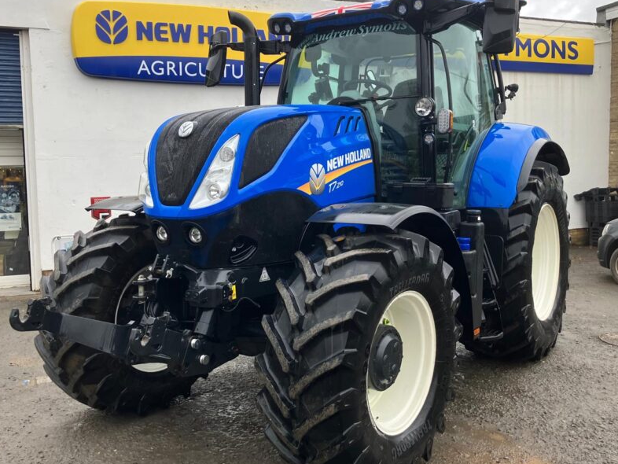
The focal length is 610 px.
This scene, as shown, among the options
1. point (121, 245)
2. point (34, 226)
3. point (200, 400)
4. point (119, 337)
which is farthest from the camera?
point (34, 226)

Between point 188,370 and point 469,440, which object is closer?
point 188,370

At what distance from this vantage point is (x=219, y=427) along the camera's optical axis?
3.96 meters

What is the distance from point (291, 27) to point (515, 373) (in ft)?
10.5

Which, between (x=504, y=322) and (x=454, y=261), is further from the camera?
(x=504, y=322)

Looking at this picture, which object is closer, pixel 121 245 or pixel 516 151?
pixel 121 245

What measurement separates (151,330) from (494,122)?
11.3 feet

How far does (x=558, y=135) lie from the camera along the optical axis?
12212mm

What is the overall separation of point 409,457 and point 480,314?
3.88ft

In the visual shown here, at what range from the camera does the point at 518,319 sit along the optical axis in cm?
460

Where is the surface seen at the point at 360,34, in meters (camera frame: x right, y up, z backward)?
(0.35, 1.33, -4.10)

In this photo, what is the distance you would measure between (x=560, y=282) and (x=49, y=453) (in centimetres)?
434

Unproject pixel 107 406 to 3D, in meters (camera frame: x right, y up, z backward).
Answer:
(-1.32, -1.14, -3.96)

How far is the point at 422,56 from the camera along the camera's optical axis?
3910mm

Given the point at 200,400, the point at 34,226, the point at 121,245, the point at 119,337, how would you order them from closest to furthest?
1. the point at 119,337
2. the point at 121,245
3. the point at 200,400
4. the point at 34,226

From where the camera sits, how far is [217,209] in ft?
9.81

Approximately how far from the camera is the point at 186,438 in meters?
3.81

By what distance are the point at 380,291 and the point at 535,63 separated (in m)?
10.5

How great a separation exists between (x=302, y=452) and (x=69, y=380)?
1.72 meters

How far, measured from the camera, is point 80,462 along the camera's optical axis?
351 cm

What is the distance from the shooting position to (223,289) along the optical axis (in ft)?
9.88

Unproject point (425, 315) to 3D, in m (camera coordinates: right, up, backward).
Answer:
(0.64, -0.46, -3.37)

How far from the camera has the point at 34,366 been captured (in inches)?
217
